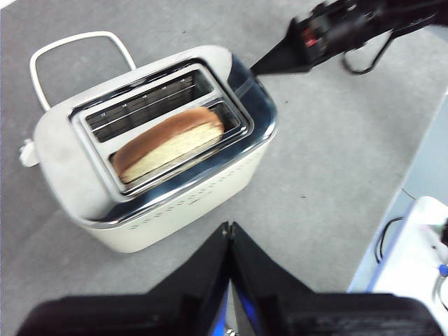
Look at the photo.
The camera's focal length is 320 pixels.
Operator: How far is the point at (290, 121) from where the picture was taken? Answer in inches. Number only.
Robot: 22.8
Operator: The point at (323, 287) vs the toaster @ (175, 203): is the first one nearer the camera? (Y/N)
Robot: N
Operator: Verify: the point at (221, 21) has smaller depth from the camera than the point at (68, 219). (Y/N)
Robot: N
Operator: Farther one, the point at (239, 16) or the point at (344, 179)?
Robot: point at (239, 16)
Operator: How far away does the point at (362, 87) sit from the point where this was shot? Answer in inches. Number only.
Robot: 24.8
